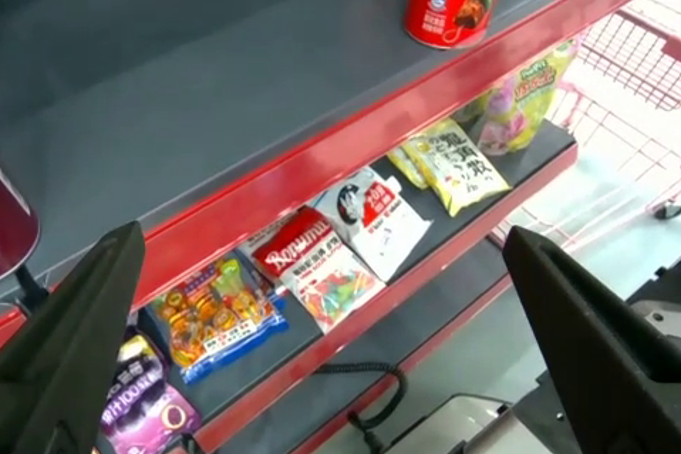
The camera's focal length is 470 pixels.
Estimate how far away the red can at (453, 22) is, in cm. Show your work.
True span ≈ 6.4 cm
Edges: (404, 22), (488, 22)
Span in pixels = 488 - 404 = 84 px
Depth = focal length * true span / span in pixels = 470 * 6.4 / 84 = 35.8 cm
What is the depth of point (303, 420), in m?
1.03
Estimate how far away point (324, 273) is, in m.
0.71
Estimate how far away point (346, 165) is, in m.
0.34
